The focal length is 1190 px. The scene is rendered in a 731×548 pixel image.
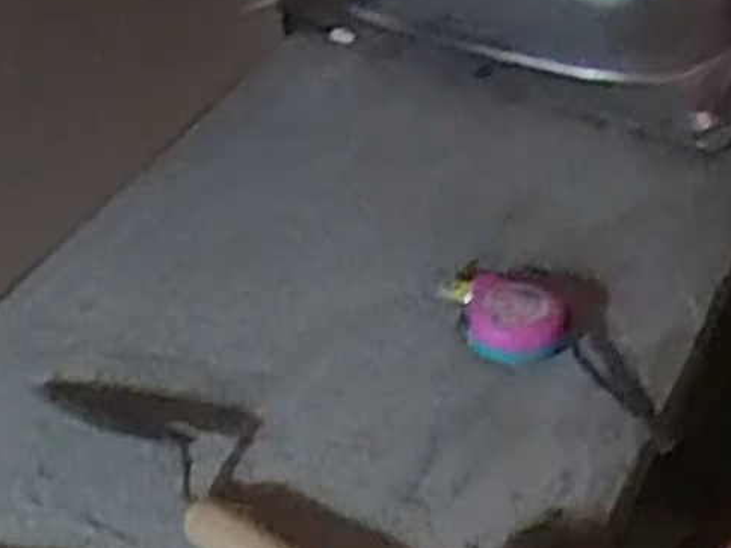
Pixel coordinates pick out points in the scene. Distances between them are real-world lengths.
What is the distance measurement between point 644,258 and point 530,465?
0.241 metres

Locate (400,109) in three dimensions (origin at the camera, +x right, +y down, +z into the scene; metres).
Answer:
(0.029, -0.142, 1.046)

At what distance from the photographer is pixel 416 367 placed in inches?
32.22

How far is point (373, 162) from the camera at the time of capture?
1.018m

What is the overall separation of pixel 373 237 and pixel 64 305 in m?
0.253

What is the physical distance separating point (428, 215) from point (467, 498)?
30.7 cm

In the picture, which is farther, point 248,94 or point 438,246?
point 248,94

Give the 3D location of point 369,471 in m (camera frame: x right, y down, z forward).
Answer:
(0.002, 0.125, 0.746)

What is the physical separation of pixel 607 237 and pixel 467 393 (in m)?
0.242

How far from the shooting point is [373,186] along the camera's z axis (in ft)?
3.246

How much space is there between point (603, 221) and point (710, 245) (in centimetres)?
9.2

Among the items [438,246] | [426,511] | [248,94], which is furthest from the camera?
[248,94]

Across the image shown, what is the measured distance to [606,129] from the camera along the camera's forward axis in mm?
1096

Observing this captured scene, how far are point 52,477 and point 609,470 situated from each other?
1.170 feet

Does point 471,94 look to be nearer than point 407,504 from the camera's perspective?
No

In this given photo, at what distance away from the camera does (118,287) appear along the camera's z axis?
0.899 metres

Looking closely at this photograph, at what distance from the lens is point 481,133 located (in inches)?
41.82

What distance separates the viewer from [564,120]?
43.38 inches

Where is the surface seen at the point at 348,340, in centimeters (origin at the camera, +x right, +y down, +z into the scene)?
(-1.3, 4.8, 85.0)

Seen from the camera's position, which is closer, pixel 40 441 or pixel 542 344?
pixel 40 441

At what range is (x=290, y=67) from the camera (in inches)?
42.53

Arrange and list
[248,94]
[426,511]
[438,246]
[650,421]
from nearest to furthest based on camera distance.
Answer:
[426,511], [650,421], [438,246], [248,94]

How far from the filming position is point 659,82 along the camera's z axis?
113.3cm
